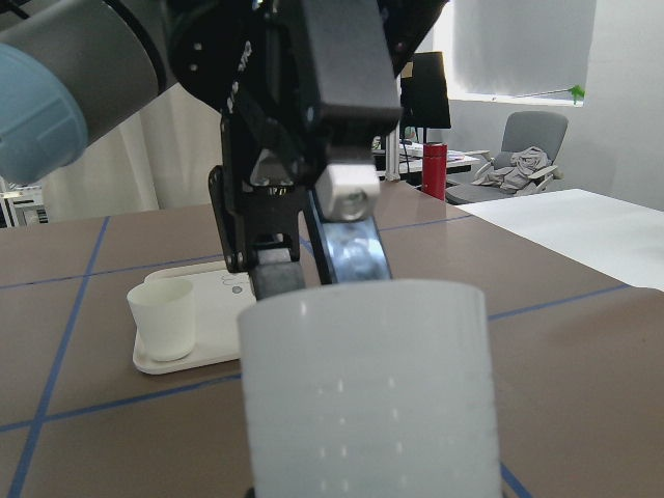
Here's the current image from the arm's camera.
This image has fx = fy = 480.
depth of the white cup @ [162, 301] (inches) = 23.4
